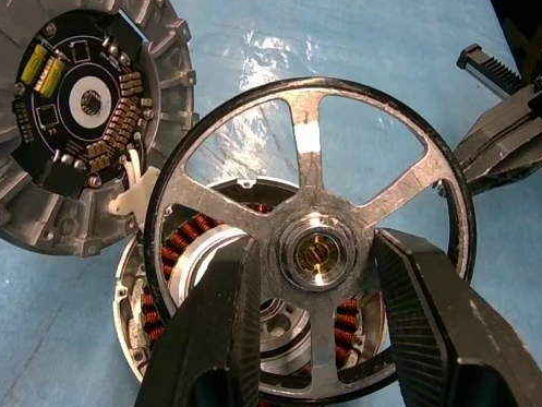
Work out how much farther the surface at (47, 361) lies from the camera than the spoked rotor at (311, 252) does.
6.3 centimeters.
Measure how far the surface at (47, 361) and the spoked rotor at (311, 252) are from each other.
12.1 centimeters.
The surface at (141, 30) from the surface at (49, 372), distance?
12.7 centimeters.
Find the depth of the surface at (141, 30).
13.8 centimeters.
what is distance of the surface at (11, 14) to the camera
10.4 centimeters.
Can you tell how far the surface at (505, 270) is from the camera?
20.8 centimeters.
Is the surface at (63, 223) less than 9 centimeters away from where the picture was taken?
No.
